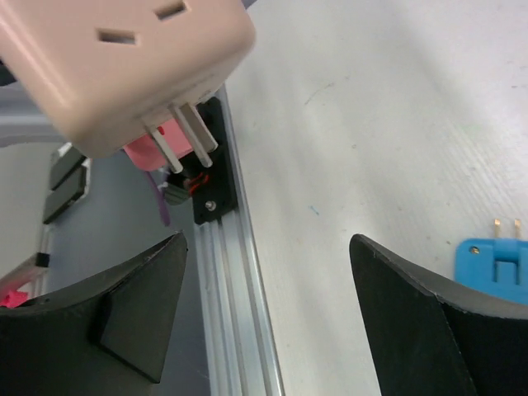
From the camera's view, does putting your hand on the right side of the white adapter seen at (110, 68) and pushing move the white adapter seen at (110, 68) toward the blue plug seen at (490, 266)?
(A) no
(B) yes
(A) no
Judging by the camera image, is 'the gripper is not to the right of the blue plug seen at (490, 266)' true or false?
(A) true
(B) false
(A) true
Towing the white adapter seen at (110, 68) and the blue plug seen at (490, 266) away from the lens together, is the white adapter seen at (110, 68) the trailing one?
(A) yes
(B) no
(A) yes
Which of the white adapter seen at (110, 68) or the blue plug seen at (490, 266) would a ball rolled straight from the camera at constant speed take longer to hit, if aimed at each in turn?
(A) the white adapter
(B) the blue plug
(B) the blue plug
